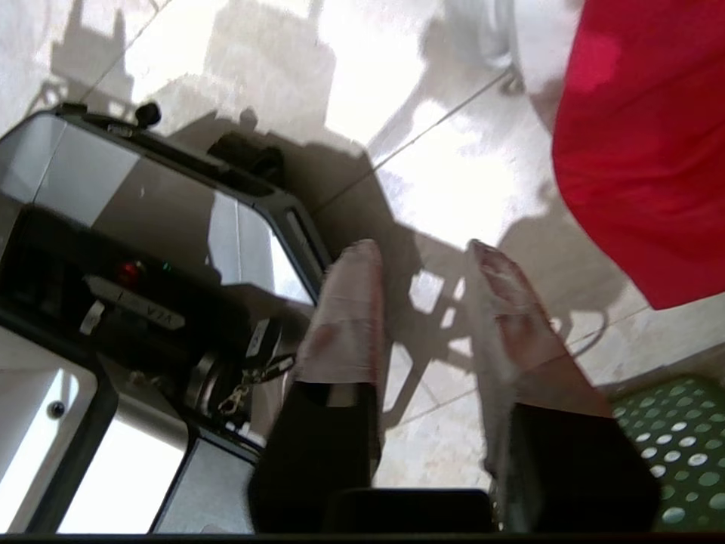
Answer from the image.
Taking 0.32m as the threshold, is the laundry basket @ (698,446) beyond it from the camera?
yep

Say the depth of the point at (213,298). No need to be exact.
0.48m

Which of these two is further from the camera: the point at (46,209), the point at (98,443)?
the point at (46,209)

Quick one: depth of the point at (45,41)? No need to be exact.
0.75m

How far is the laundry basket @ (698,446) located from the point at (45,41)? No need to be exact.
1.00m

From where the camera stands, is the point at (628,361) or the point at (596,225) closer?
the point at (596,225)

